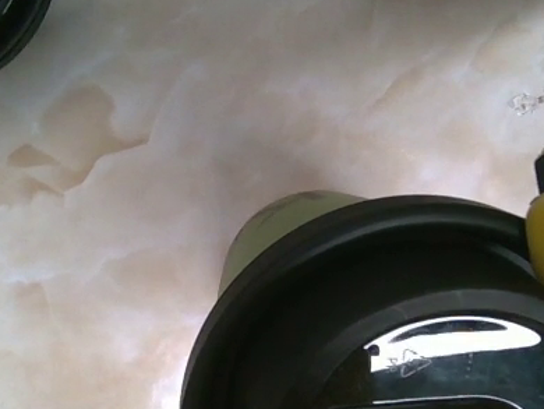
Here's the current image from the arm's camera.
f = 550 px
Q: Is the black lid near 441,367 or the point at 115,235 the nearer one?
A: The black lid near 441,367.
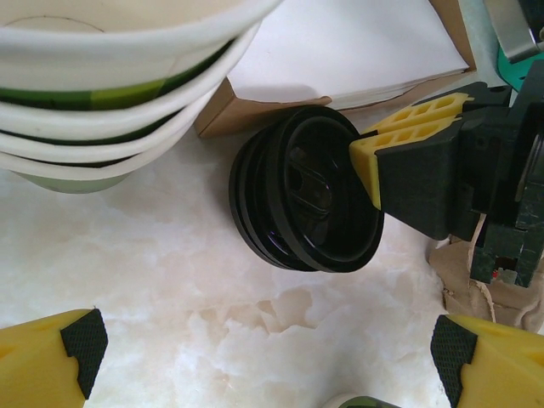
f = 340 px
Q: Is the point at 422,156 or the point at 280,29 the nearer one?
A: The point at 422,156.
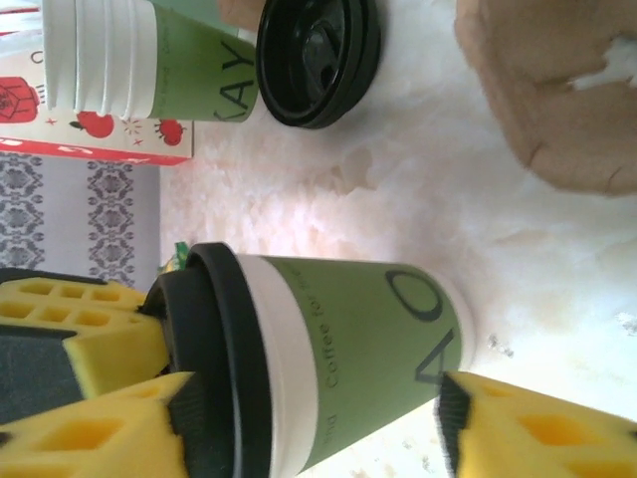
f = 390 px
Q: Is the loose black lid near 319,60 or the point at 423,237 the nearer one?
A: The point at 423,237.
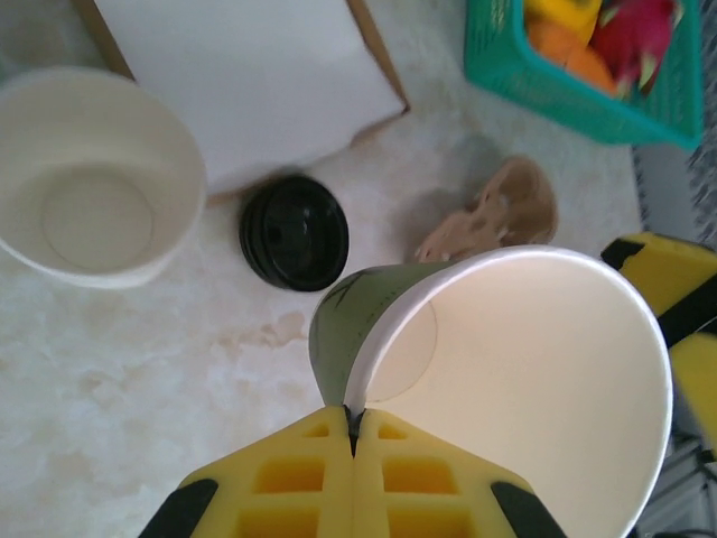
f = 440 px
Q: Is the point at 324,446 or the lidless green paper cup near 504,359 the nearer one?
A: The point at 324,446.
